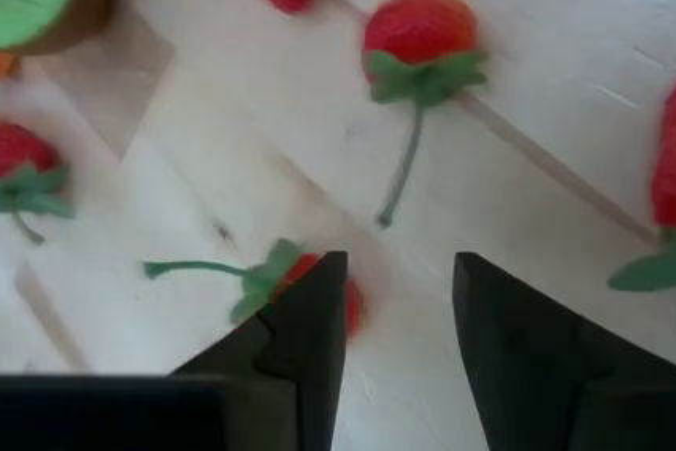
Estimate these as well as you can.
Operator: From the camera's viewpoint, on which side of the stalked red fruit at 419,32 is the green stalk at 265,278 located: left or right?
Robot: left
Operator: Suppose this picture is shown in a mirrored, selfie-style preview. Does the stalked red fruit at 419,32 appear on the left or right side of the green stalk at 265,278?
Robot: left
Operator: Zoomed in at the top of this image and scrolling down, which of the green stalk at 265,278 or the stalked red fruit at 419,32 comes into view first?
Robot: the stalked red fruit
